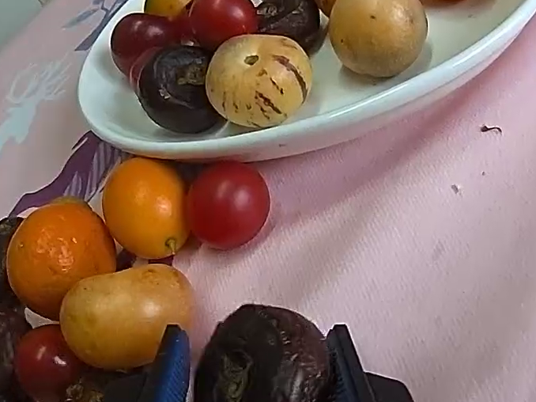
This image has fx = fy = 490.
Width across the shiny red tomato at column 226, row 200, please. (Unit: mm) Number only.
29
What is the depth value of the dark mangosteen at column 288, row 14? (Unit: mm) Number only.
208
